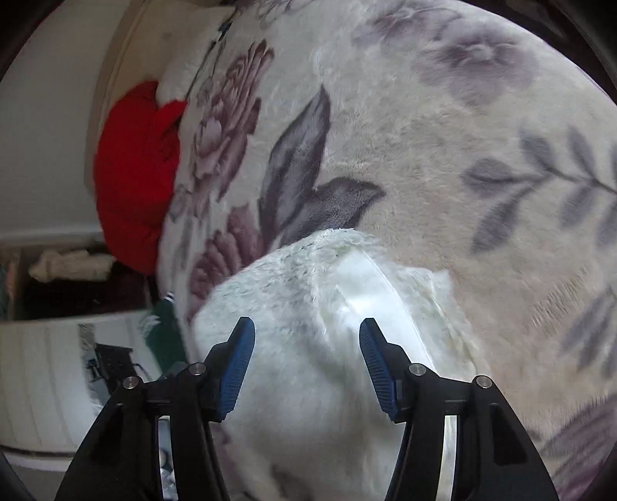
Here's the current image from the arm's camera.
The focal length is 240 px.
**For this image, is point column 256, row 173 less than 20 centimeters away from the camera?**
no

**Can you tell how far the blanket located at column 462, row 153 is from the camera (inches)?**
6.7 inches

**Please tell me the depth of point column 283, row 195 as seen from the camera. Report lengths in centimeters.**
34.2 centimeters

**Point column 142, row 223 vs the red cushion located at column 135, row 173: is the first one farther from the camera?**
yes

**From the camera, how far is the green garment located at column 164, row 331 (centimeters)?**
80.2 centimeters

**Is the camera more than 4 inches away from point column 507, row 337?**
yes

